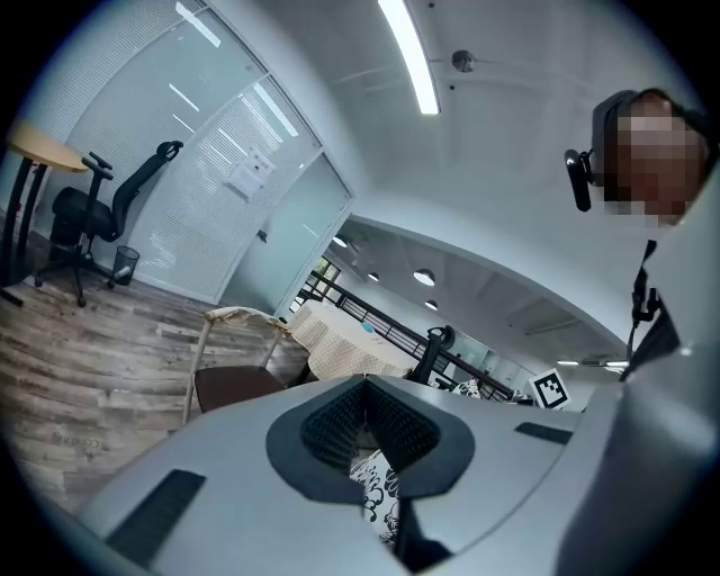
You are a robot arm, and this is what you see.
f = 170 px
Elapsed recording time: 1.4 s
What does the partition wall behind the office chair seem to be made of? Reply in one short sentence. It seems to be made of glass.
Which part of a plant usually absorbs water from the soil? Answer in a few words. The roots
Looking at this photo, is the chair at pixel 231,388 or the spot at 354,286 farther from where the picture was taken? the spot at 354,286
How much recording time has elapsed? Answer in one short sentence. The elapsed recording time is 1.4 s.
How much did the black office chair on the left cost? The photo can't tell us what that chair cost.
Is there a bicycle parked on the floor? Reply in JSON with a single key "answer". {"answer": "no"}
